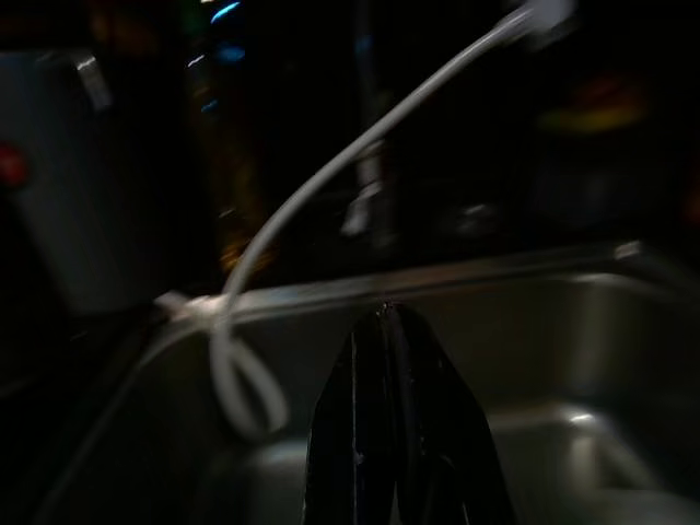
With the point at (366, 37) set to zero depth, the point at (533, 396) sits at 7.1 cm.
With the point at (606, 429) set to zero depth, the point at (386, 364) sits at -38.5 cm.
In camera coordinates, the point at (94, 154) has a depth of 38.3 cm.
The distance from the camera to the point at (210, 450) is 46.0 cm.
